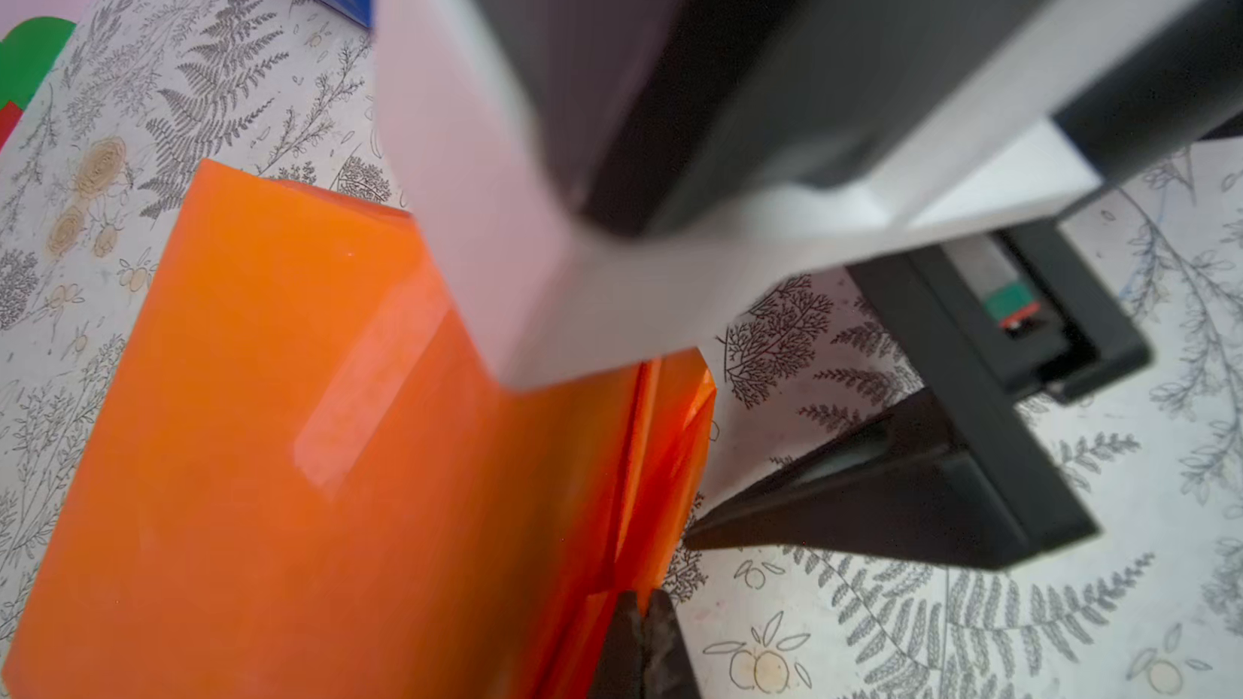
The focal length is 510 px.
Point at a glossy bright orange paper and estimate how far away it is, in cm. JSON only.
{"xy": [348, 531], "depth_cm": 9.5}
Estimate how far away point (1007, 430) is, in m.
0.079
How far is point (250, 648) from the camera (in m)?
0.096
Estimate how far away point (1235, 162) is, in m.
0.160
